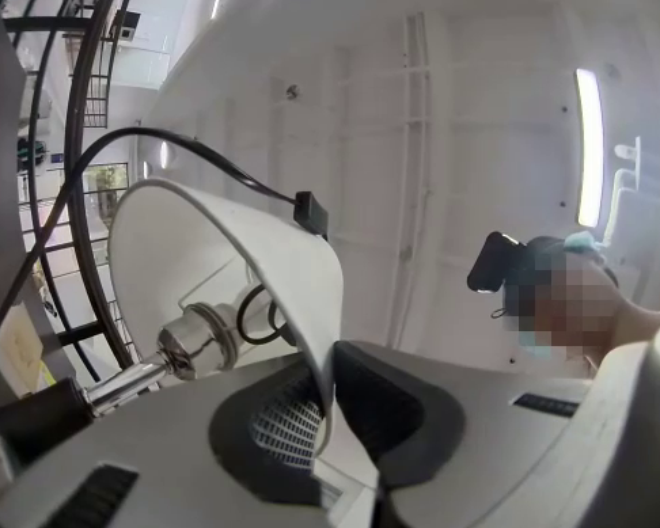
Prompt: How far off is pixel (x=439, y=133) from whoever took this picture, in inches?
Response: Roughly 67.4 in

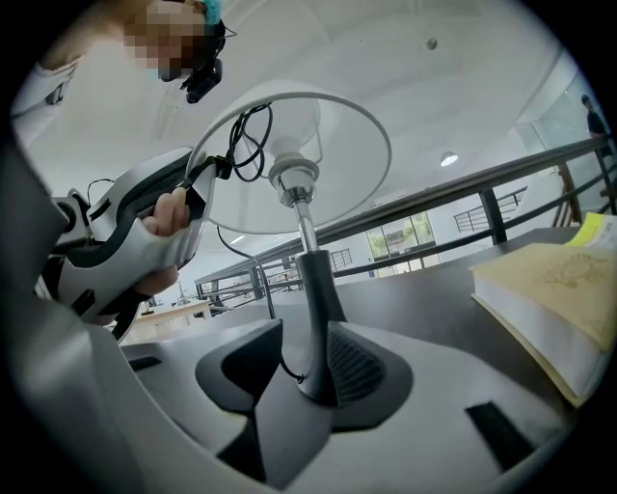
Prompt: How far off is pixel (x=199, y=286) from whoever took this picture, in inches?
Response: Roughly 70.8 in

